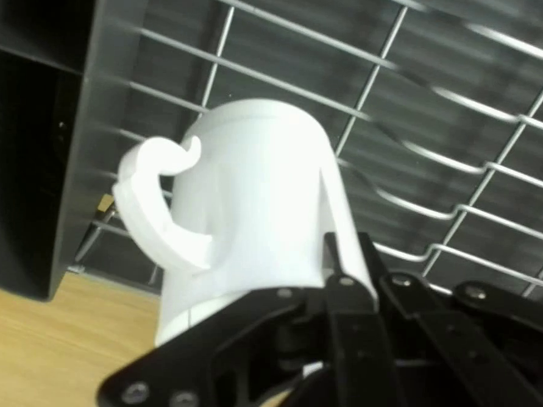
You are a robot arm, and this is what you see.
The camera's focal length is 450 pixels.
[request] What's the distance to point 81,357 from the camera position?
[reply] 43.3 centimetres
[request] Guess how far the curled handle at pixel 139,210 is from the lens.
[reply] 12.7 centimetres
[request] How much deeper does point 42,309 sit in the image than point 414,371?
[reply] 31.0 centimetres
